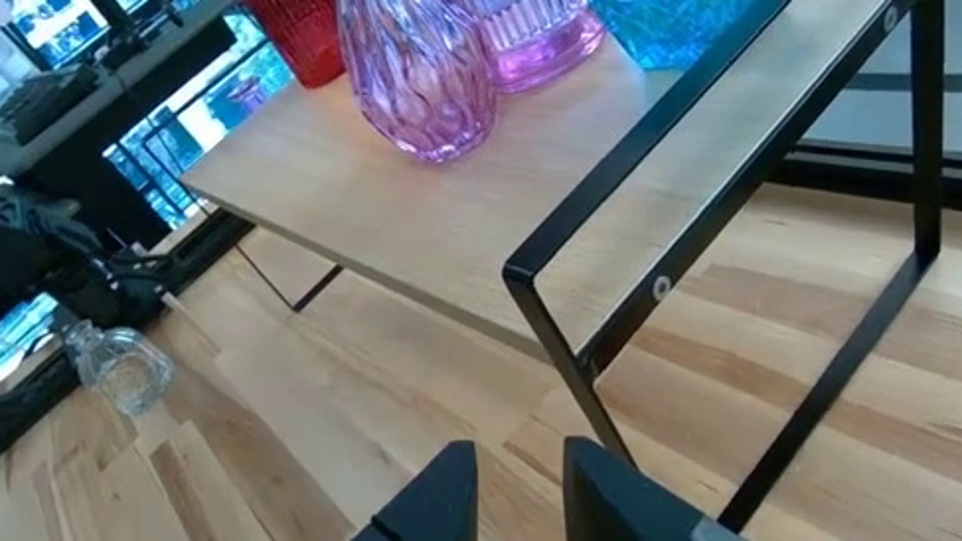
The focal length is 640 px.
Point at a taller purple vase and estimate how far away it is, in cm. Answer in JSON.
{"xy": [413, 48], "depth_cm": 24.5}
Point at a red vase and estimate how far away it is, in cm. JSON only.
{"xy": [309, 60], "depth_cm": 44.1}
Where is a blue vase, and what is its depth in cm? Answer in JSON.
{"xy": [668, 30], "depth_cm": 22.8}
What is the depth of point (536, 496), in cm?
32.7
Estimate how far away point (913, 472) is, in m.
0.252
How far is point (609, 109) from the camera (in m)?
0.246
